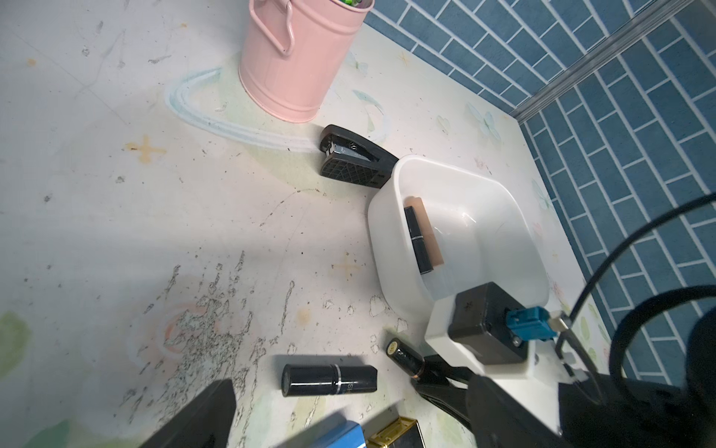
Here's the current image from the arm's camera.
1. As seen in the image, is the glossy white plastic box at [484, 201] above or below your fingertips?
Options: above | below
above
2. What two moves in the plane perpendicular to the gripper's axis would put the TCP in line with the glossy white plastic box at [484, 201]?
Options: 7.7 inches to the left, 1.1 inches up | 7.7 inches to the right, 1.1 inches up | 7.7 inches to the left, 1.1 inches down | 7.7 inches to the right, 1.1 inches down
7.7 inches to the right, 1.1 inches down
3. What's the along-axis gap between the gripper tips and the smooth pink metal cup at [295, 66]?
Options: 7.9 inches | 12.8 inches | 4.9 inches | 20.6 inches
7.9 inches
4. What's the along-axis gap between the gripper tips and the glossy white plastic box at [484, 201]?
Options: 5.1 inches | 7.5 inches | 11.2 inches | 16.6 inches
11.2 inches
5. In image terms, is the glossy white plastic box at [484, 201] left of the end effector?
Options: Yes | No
No
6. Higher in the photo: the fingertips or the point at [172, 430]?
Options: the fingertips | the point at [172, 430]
the fingertips
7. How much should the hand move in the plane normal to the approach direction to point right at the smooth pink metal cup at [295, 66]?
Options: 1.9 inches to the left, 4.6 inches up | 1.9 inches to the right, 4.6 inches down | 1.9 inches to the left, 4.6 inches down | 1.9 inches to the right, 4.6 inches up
1.9 inches to the left, 4.6 inches up
